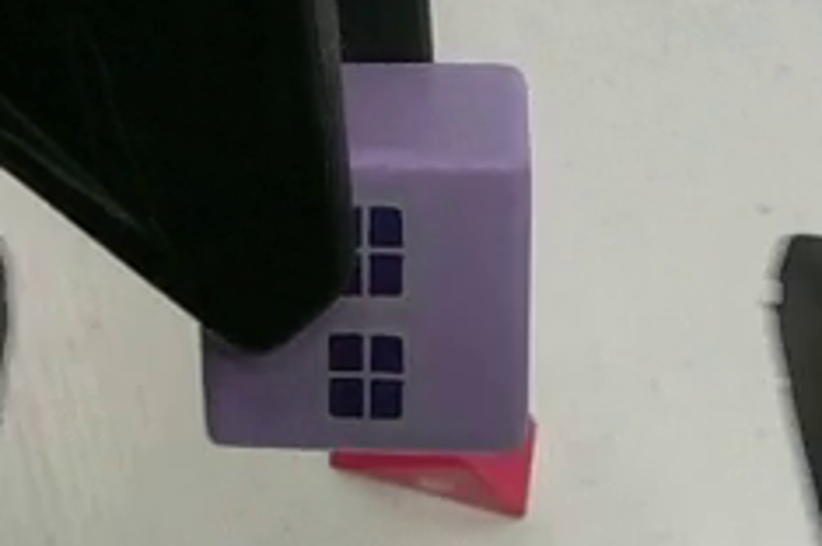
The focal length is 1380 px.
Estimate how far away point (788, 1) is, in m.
0.528
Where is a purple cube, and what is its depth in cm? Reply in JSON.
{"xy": [421, 362], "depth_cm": 12.8}
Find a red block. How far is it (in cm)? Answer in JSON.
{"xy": [491, 484], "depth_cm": 37.1}
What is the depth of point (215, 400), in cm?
12.9
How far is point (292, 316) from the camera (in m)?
0.124
